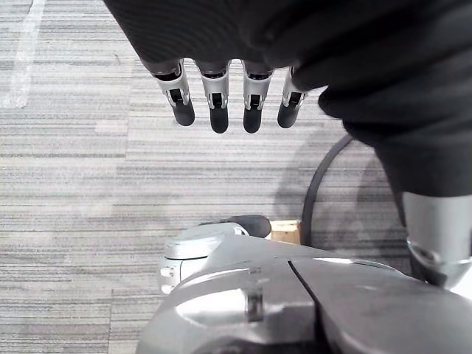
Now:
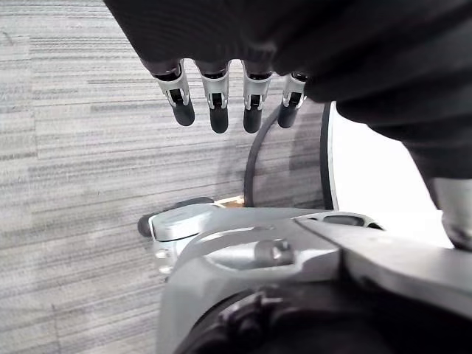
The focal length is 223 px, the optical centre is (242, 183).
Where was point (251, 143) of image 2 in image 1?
[315, 167]
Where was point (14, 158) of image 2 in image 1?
[107, 157]
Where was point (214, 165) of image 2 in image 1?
[274, 185]
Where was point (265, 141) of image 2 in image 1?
[331, 166]
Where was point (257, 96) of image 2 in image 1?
on the gripper
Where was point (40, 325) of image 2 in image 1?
[99, 306]
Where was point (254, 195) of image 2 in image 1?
[313, 222]
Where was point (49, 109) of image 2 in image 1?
[141, 119]
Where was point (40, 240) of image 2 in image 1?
[115, 229]
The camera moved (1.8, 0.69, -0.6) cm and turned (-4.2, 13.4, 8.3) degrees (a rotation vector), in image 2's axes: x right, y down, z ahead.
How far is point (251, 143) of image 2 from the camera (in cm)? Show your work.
In image 1: (315, 167)
Lens distortion: small
With the camera's turn undone = (315, 167) rotated by (4.2, -13.4, -8.3) degrees = (257, 145)
Shift in x = 257 - 251 = 6 px, too small to triangulate
Estimated depth ≈ 62.8 cm
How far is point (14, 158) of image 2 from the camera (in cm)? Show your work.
In image 1: (107, 157)
Lens distortion: small
With the camera's turn undone = (107, 157) rotated by (4.2, -13.4, -8.3) degrees = (16, 162)
Shift in y = 162 - 158 = 4 px, too small to triangulate
Estimated depth ≈ 47.8 cm
